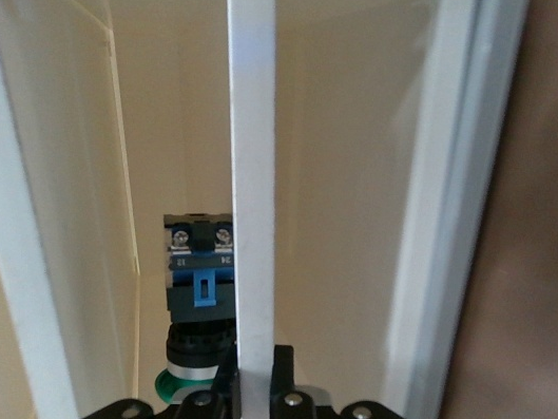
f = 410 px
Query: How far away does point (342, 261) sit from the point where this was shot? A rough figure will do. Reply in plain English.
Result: Approximately 235 millimeters.
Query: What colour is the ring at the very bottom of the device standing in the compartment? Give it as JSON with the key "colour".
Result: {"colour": "green"}
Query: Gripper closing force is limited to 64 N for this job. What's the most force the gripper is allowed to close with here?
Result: 64 N
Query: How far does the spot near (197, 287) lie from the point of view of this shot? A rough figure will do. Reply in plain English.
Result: Around 166 millimeters.
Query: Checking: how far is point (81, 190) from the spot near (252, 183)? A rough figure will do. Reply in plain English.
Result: Straight line: 104 millimeters.
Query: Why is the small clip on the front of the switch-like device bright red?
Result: It's blue, not red.
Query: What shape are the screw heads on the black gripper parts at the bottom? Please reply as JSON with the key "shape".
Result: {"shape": "round"}
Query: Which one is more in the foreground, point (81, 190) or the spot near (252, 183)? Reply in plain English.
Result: It's the spot near (252, 183).
